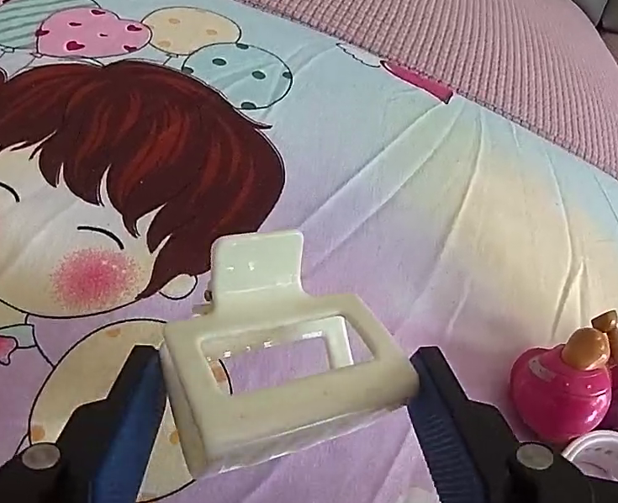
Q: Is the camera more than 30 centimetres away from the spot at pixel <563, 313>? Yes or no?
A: no
